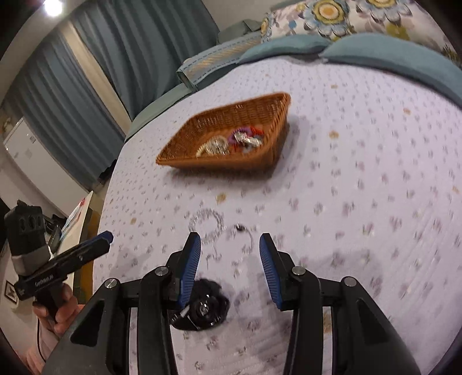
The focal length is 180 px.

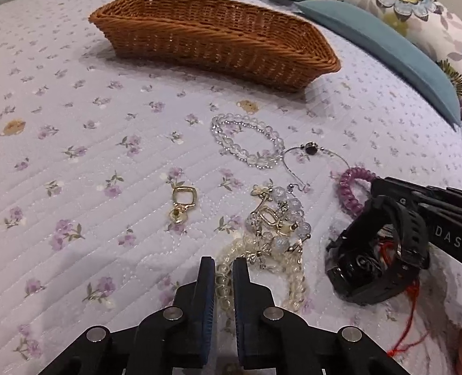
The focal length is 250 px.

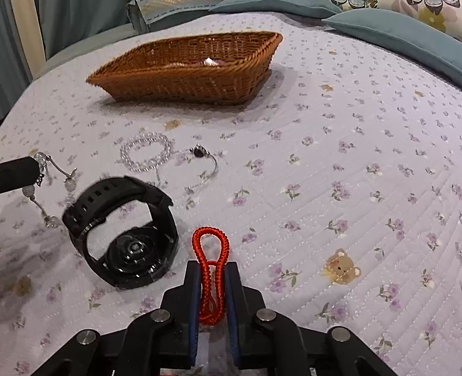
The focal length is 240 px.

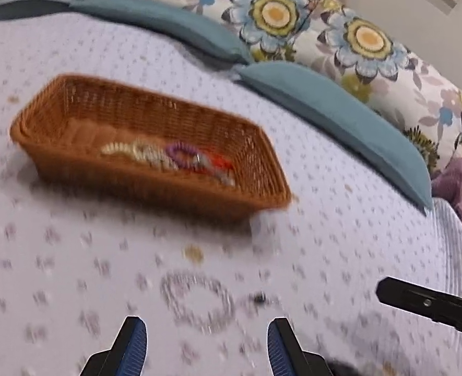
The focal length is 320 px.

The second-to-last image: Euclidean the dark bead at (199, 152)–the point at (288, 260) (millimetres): 133
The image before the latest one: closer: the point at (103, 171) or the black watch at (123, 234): black watch at (123, 234)
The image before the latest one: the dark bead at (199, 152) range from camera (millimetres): 226
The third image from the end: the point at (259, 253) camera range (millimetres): 139
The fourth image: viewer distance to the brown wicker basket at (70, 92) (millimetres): 374
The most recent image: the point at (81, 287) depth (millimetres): 209
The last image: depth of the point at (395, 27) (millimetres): 1088
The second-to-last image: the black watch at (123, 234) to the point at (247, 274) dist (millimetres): 87
